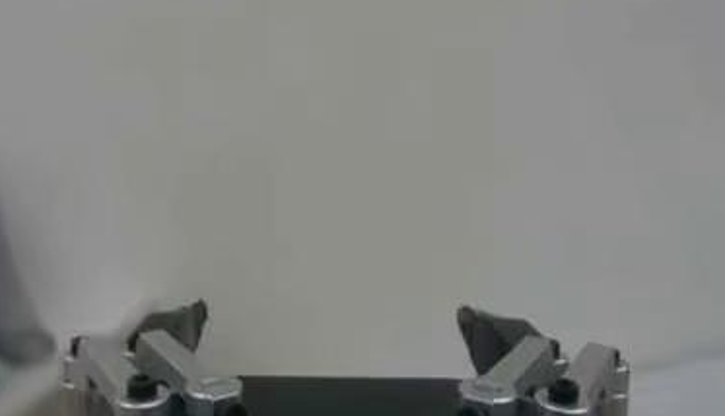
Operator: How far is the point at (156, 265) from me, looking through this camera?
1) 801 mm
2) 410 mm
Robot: 1
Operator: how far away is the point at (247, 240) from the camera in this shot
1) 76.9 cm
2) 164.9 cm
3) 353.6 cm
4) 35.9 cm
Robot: 1
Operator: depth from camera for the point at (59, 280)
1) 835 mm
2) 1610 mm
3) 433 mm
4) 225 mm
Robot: 1
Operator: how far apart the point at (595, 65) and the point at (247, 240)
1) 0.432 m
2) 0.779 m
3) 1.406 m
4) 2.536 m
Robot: 1
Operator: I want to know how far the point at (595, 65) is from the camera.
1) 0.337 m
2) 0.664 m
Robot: 2
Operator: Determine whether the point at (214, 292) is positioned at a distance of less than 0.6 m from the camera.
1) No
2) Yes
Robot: 1
